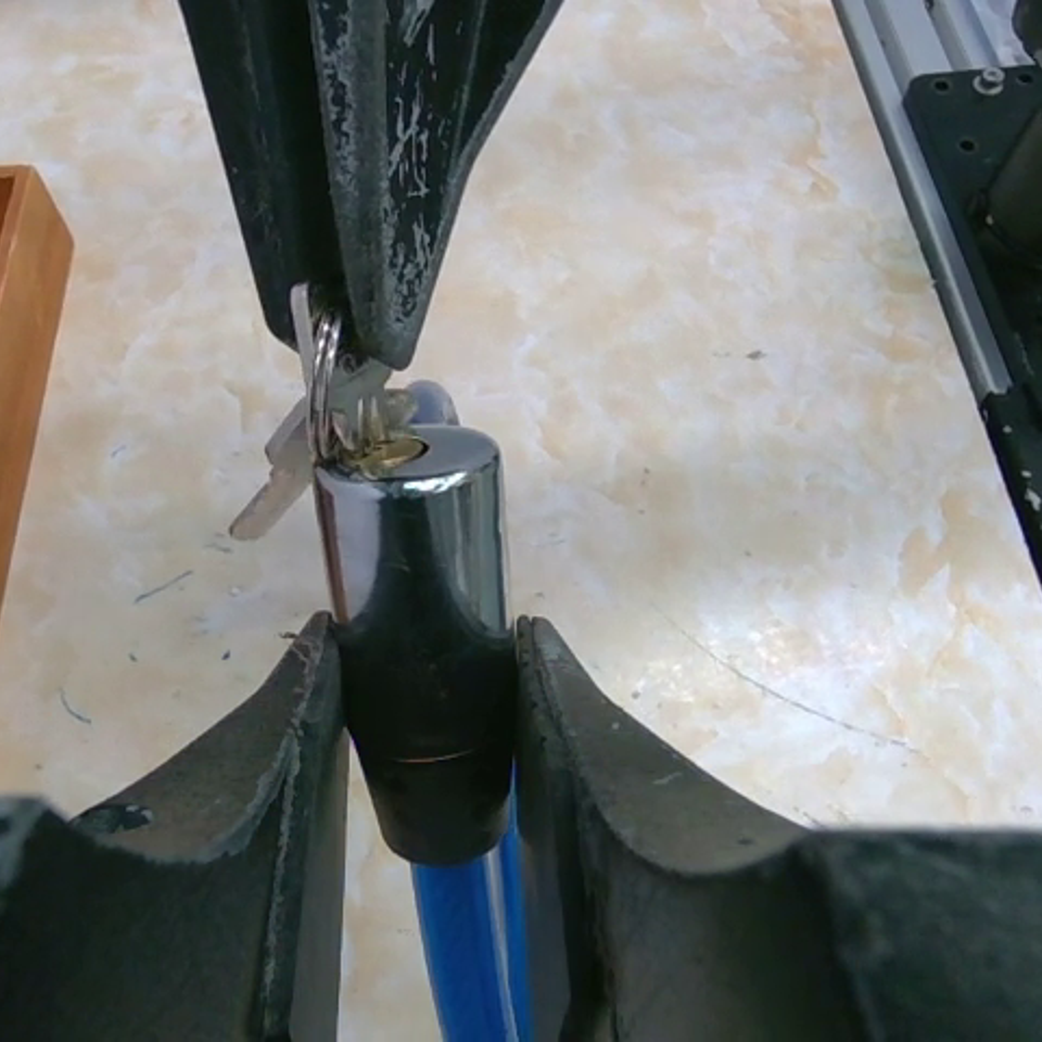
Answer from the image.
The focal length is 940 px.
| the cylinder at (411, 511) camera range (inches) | 4 |
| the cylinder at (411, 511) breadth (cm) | 2 |
